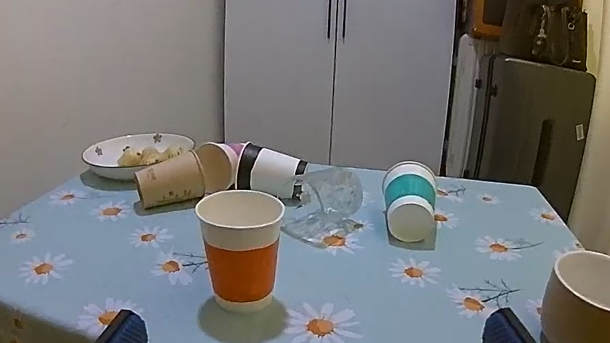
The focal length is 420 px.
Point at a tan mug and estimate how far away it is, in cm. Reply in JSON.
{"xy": [595, 305], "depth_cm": 25.2}
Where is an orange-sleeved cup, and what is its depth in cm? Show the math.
Position in the image: (250, 210)
Opposite edges: (226, 309), (242, 190)
Size in pixels = sqrt((242 - 226)^2 + (309 - 190)^2) = 120 px
Actual size: about 10.7 cm
Distance from the camera = focal length * actual size / size in pixels = 420 * 10.7 / 120 = 37.5 cm
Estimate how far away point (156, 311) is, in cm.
34.8
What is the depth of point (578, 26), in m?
1.096
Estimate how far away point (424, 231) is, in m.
0.481
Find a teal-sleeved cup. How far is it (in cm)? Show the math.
Position in the image: (410, 188)
Opposite edges: (385, 202), (435, 202)
Size in pixels = 435 - 385 = 50 px
Actual size: about 6.0 cm
Distance from the camera = focal length * actual size / size in pixels = 420 * 6.0 / 50 = 50.4 cm
